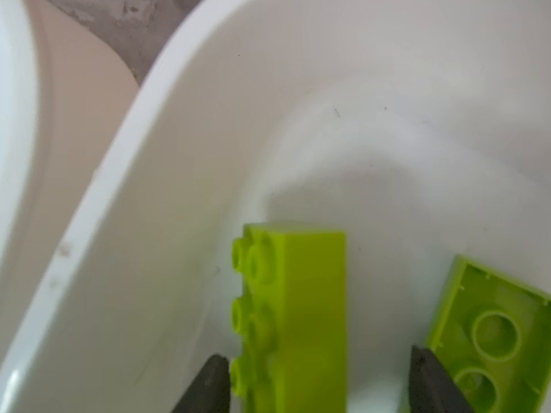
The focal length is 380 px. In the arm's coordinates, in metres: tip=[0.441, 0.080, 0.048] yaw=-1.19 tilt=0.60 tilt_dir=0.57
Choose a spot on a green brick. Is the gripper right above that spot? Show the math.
Green brick: at (308, 295)
Spot straight below the gripper: (324, 370)
Gap right in the picture ≈ -0.005 m
Gap up in the picture ≈ 0.018 m
Picture right, in the arm's axes = (cos(yaw), sin(yaw)) = (cos(-1.19), sin(-1.19)) = (0.372, -0.928)
Picture up, in the arm's axes = (-sin(yaw), cos(yaw)) = (0.928, 0.372)
Move = gap right · picture right + gap up · picture up = -0.005 · (0.372, -0.928) + 0.018 · (0.928, 0.372) = (0.015, 0.011) m
New position = tip + move = (0.441, 0.080) + (0.015, 0.011) = (0.456, 0.091) m
Length of the move = √(0.015² + 0.011²) = 0.019 m
Lined up (within 0.02 m)? 0.019 < 0.02, so yes
